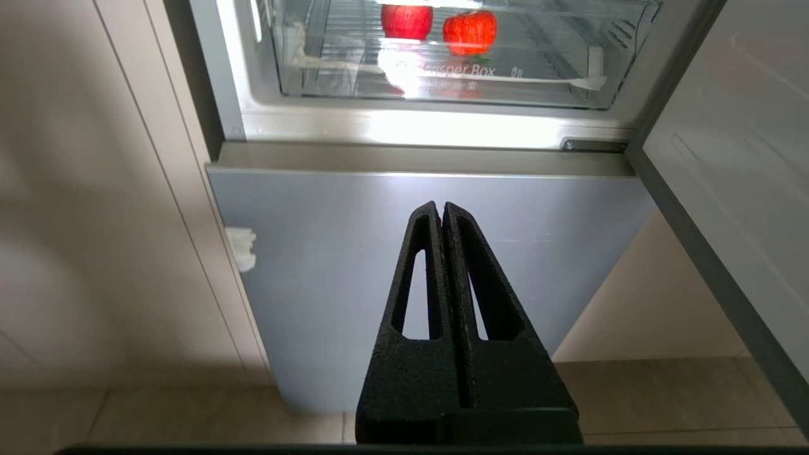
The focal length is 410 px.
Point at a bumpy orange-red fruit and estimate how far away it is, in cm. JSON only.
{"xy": [469, 31], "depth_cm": 57.2}
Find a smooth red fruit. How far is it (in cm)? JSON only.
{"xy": [406, 20], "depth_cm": 56.8}
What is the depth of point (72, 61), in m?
0.47
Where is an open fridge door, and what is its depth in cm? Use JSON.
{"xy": [727, 189], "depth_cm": 41.0}
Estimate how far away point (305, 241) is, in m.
0.59
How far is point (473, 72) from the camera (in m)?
0.56
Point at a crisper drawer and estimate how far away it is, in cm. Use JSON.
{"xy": [455, 79], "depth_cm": 55.6}
